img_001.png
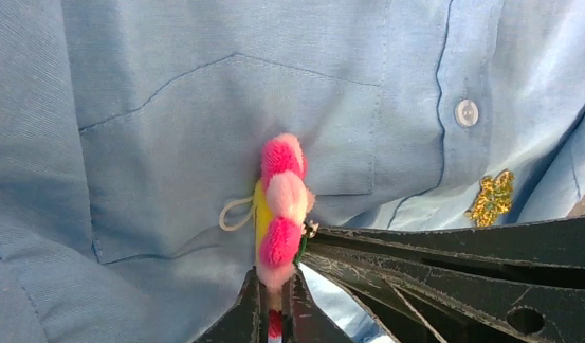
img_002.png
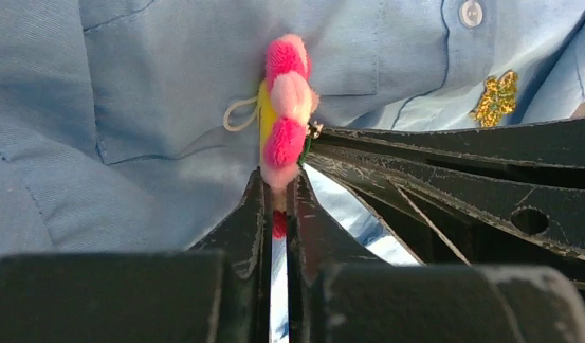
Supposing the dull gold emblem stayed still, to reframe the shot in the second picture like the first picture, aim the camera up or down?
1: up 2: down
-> 1: up
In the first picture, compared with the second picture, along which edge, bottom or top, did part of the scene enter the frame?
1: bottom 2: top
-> 2: top
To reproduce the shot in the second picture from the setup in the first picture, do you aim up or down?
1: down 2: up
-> 1: down
